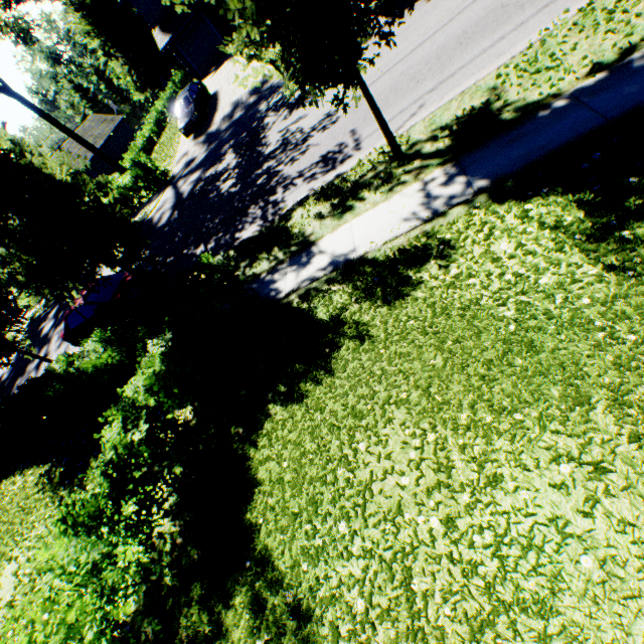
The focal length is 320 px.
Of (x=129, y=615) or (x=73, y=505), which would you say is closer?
(x=73, y=505)

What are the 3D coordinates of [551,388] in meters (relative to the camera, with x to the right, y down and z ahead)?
(2.25, 0.66, 3.15)

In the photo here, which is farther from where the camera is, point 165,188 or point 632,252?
point 165,188

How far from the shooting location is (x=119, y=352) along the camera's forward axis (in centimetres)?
684

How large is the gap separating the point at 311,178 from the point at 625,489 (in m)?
8.98

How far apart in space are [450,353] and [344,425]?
5.34 feet

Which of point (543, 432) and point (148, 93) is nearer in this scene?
point (543, 432)

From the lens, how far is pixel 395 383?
414 cm

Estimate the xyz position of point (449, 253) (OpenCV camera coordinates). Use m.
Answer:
(1.93, -1.05, 4.89)

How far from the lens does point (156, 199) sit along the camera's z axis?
20.2m

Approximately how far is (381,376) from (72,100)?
9061cm

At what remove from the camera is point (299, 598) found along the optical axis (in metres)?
3.27

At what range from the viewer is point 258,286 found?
7844 mm

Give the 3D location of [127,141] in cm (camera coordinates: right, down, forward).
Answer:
(-2141, -1986, 3541)

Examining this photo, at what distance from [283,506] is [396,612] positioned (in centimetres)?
171

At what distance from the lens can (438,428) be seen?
357 cm

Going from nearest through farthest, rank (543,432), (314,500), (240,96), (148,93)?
(543,432) → (314,500) → (240,96) → (148,93)

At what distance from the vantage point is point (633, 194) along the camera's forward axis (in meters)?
3.76

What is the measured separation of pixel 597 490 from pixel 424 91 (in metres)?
8.74

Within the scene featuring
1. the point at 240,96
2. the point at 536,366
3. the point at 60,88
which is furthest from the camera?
the point at 60,88

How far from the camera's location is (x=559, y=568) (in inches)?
94.6

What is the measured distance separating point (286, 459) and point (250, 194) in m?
9.63

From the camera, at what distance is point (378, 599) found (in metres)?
2.95
